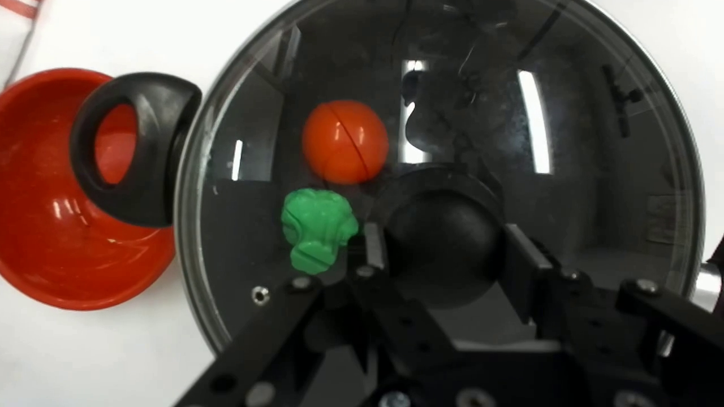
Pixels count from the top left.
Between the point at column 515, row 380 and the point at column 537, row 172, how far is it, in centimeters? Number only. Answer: 14.3
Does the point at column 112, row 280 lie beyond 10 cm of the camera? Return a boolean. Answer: true
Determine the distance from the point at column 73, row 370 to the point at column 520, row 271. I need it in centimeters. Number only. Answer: 37.9
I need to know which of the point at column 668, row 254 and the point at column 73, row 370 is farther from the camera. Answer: point at column 73, row 370
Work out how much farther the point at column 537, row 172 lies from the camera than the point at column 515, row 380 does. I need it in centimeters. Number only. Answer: 12.1
